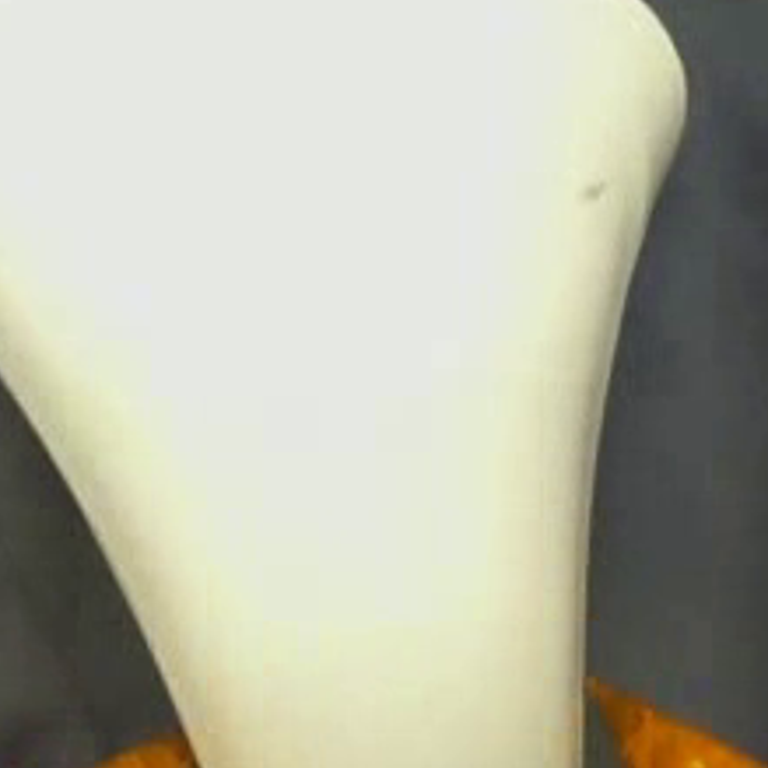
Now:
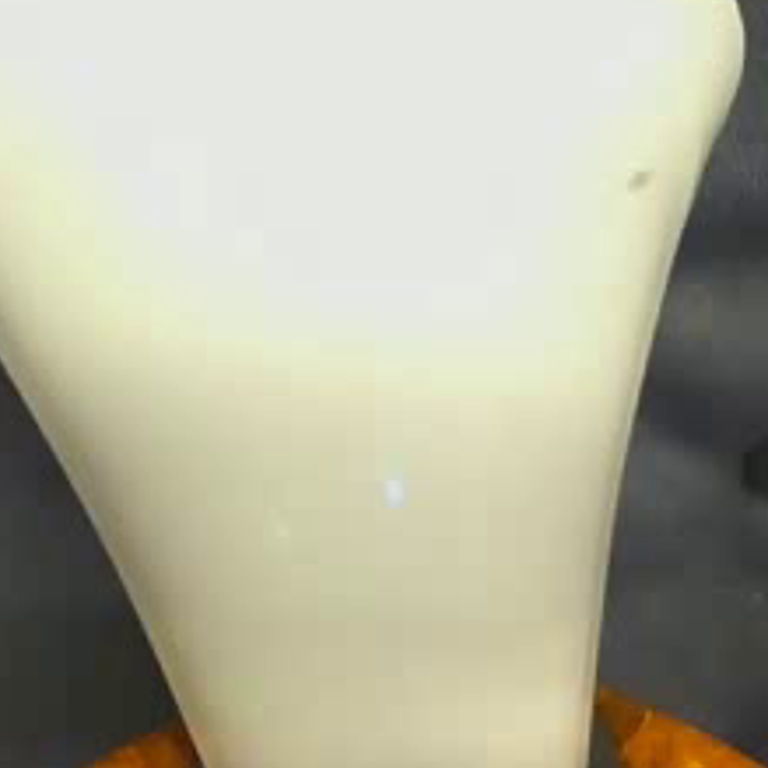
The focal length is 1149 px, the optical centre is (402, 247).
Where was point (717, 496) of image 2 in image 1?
out of view
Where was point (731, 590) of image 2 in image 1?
out of view
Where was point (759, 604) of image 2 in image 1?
out of view
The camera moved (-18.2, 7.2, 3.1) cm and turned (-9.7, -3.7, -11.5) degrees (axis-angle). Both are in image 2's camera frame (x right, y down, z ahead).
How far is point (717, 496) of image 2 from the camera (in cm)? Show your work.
Same point in image 1: out of view, so can't triangulate
Estimated depth: about 19.7 cm
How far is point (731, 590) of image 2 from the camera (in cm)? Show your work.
Same point in image 1: out of view, so can't triangulate
Estimated depth: about 20.5 cm
